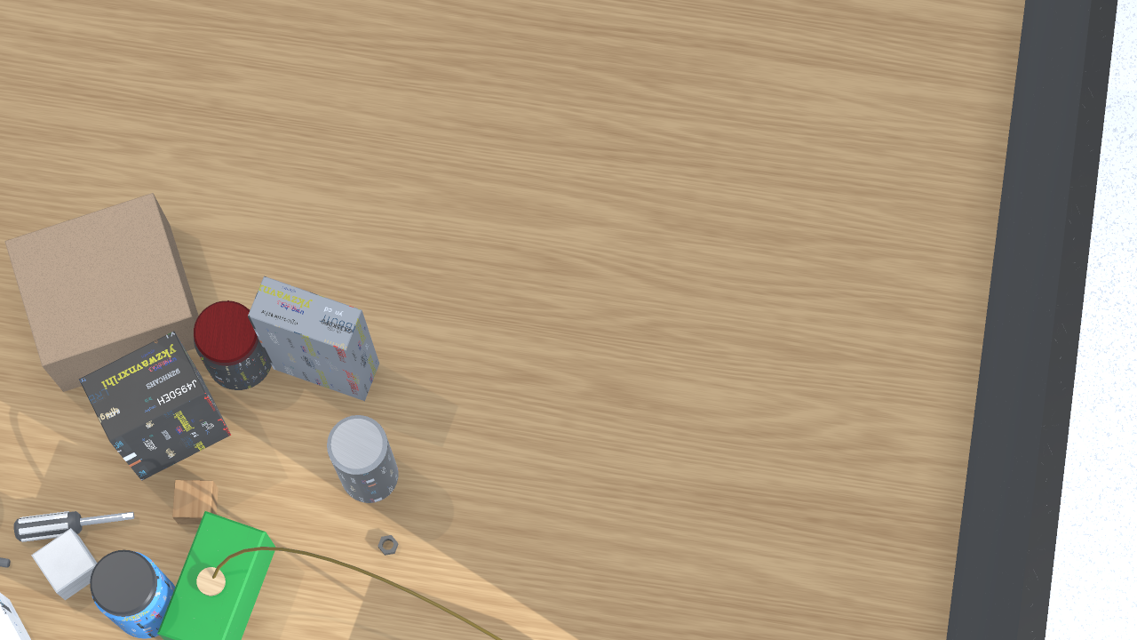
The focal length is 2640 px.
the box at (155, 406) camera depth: 228 centimeters
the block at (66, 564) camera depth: 237 centimeters
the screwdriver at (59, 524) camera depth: 240 centimeters
